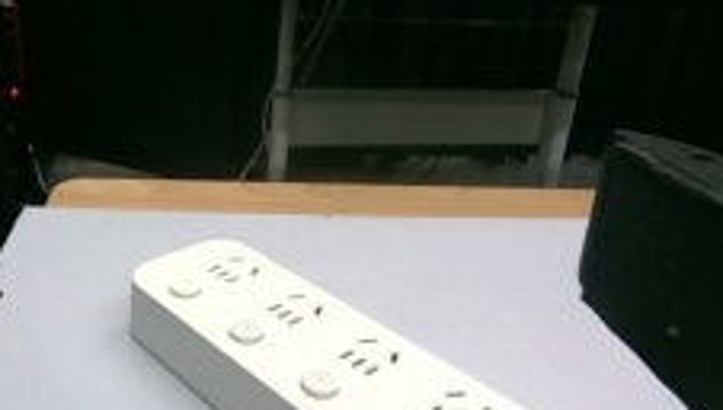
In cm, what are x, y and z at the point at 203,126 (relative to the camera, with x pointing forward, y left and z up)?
(201.5, 47.2, 23.3)

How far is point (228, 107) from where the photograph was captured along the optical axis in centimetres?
200.4

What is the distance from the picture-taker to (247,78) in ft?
6.823

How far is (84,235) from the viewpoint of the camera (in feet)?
1.360

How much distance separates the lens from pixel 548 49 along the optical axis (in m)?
2.396

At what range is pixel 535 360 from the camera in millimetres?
363

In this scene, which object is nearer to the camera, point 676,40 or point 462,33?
point 462,33

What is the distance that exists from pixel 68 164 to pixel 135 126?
0.254m

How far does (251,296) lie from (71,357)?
0.290ft

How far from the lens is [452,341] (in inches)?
14.47

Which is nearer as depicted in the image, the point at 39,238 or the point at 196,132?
the point at 39,238

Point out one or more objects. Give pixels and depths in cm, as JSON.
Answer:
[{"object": "power strip", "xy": [350, 395], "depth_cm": 26.7}]

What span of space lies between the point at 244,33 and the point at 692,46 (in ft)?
5.138

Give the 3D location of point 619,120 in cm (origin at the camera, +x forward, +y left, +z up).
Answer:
(270.0, -90.7, 30.8)

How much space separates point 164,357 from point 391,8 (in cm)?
206.6

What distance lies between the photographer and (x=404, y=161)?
250.0 centimetres

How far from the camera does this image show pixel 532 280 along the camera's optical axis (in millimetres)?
440

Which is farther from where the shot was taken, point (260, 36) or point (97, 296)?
point (260, 36)
